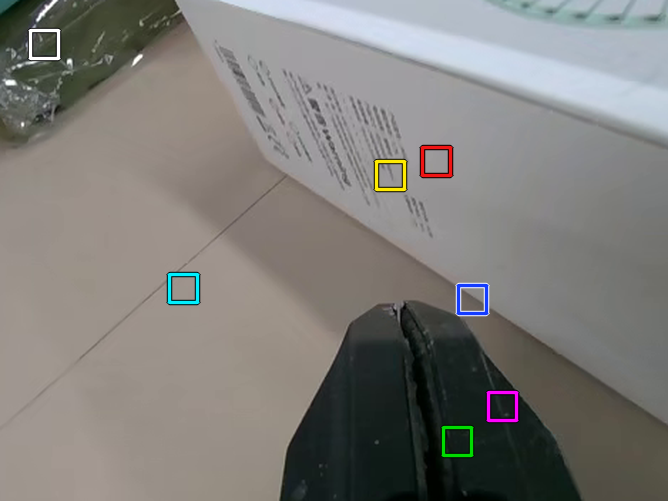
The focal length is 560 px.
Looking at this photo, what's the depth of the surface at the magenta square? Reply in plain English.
It's roughly 6.4 centimetres from the lens.
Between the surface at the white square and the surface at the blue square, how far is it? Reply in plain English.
33.3 centimetres or so.
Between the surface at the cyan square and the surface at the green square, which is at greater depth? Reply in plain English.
The surface at the cyan square, it's more distant.
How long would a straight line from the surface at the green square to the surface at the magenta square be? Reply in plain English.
About 0.8 centimetres, straight-line.
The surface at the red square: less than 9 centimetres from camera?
No.
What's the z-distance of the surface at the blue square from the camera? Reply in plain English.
Close to 16.9 centimetres.
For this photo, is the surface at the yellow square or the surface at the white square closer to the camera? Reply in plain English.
The surface at the yellow square sits closer.
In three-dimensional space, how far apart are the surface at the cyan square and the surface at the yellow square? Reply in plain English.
Just about 11.1 centimetres.
